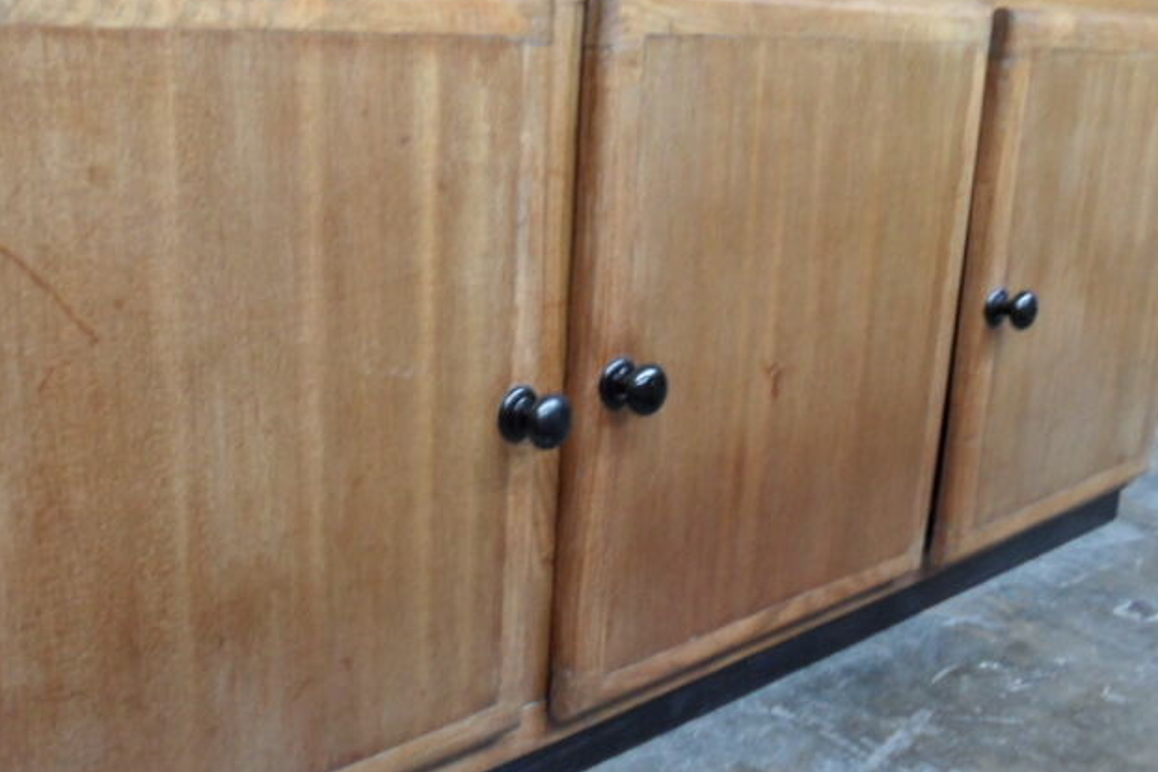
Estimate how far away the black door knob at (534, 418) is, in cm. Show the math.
Edge pixels: (497, 418), (572, 418)
Actual span ≈ 5.6 cm
Apparent span = 572 - 497 = 75 px
Focal length ≈ 1320 px
Distance = focal length * actual span / apparent span = 1320 * 5.6 / 75 = 98.6 cm
